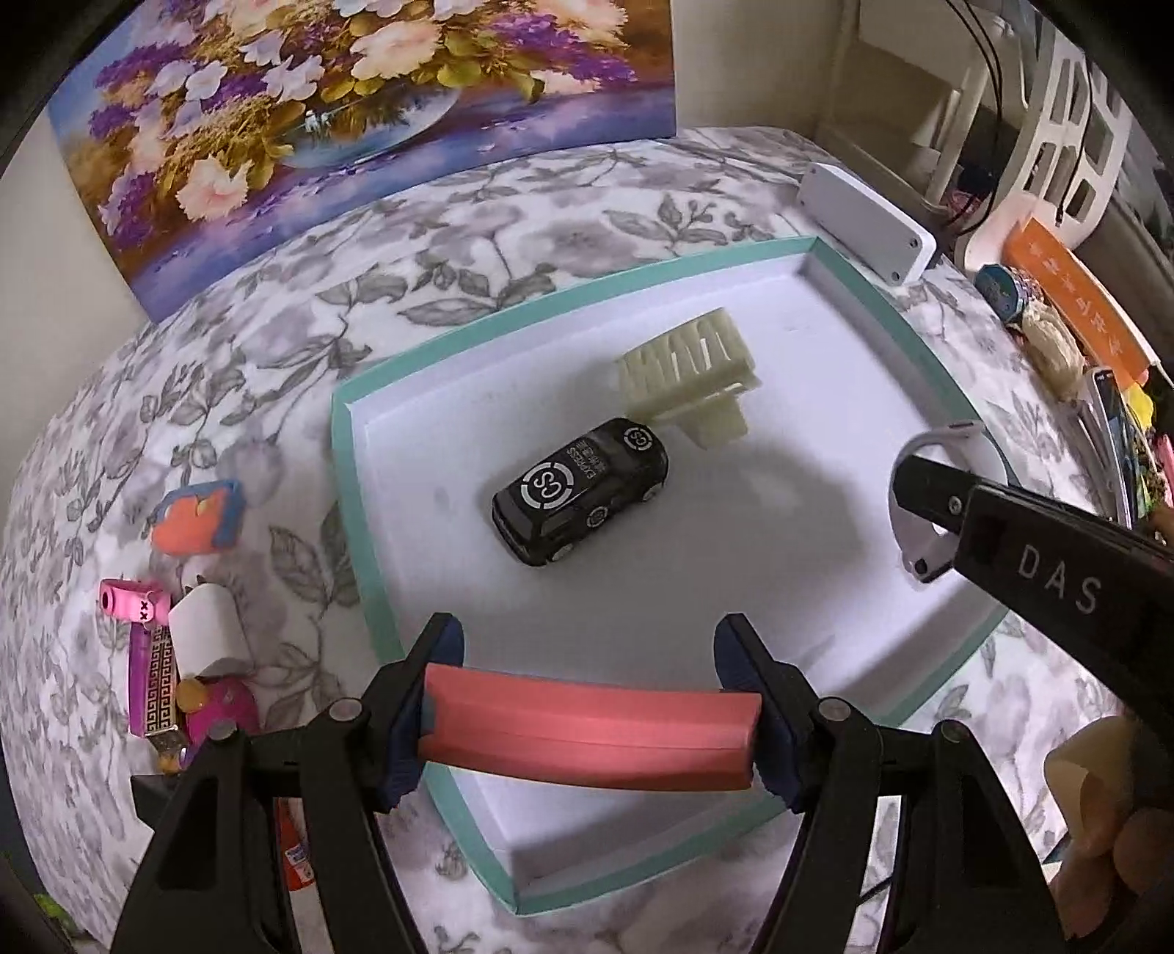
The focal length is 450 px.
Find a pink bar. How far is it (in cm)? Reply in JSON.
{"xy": [588, 734], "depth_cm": 7.1}
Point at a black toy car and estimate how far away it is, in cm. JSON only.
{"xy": [580, 489], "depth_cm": 15.7}
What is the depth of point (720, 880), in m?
0.12
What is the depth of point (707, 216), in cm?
26.4
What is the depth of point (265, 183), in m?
0.25
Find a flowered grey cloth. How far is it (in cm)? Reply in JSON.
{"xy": [514, 213], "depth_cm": 27.4}
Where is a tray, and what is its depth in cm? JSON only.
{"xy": [345, 470], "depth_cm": 17.2}
